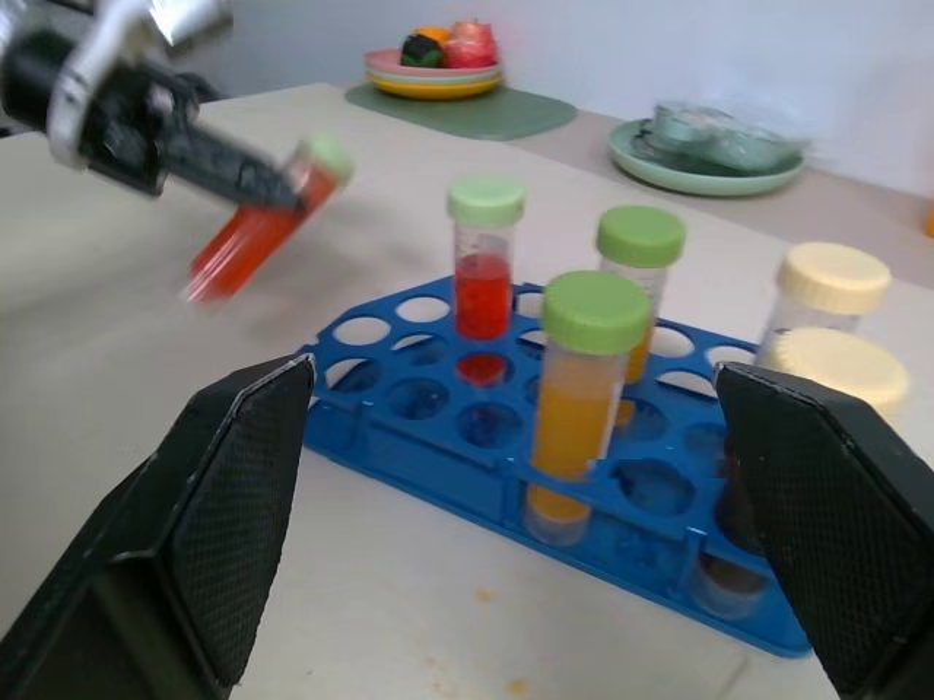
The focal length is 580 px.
Measuring x from the photo's centre, increasing to the right, is the red-liquid test tube's horizontal error negative or positive? negative
Listing them left to right as the camera sees them, which should I name first, the cap at (594, 312) or the red-liquid test tube? the red-liquid test tube
With y pointing up, when moving the mouse from the red-liquid test tube to the cap at (594, 312), is the vertical offset positive or negative? negative
